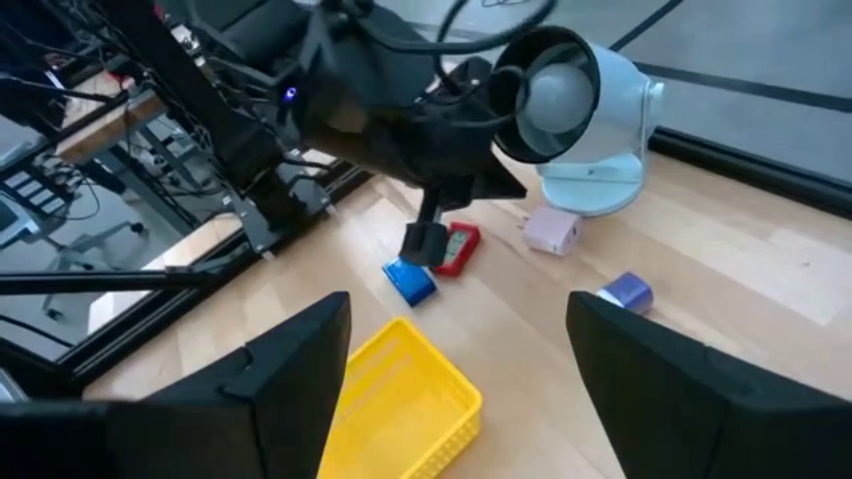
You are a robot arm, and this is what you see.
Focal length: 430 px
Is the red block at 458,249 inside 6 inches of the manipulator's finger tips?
no
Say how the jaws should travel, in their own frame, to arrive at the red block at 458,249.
right by 1.0 inches; down by 4.7 inches; forward by 13.3 inches
